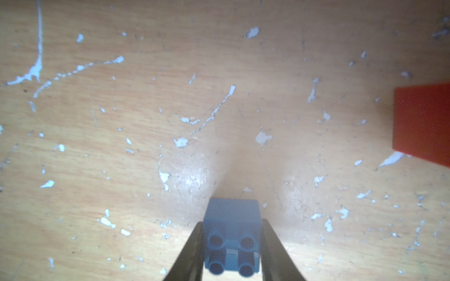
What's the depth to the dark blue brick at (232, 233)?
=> 8.3 cm.
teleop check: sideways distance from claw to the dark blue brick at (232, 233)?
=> Right by 0.2 cm.
